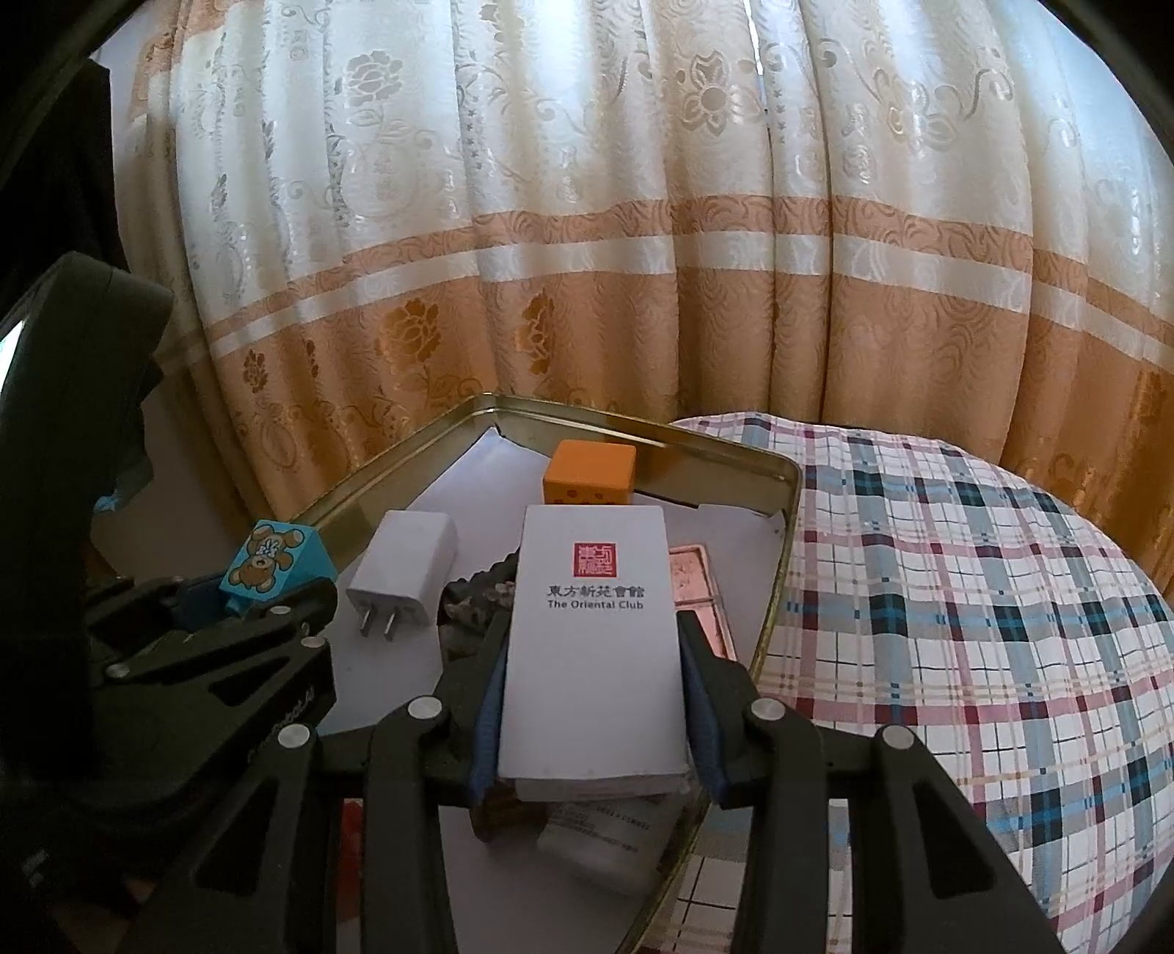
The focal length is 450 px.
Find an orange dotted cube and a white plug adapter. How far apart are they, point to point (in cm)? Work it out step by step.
Orange dotted cube: pixel (588, 472), depth ≈ 21.0 cm
White plug adapter: pixel (401, 574), depth ≈ 18.2 cm
Difference across the image ≈ 9.3 cm
Depth difference = 21.0 - 18.2 = 2.8 cm
Total distance = √(difference across the image² + depth difference²) = √(9.3² + 2.8²) = 9.7 cm
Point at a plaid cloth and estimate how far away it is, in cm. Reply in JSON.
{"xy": [952, 604], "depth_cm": 17.3}
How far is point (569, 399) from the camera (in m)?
0.48
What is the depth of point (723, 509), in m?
0.23
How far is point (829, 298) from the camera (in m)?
0.30
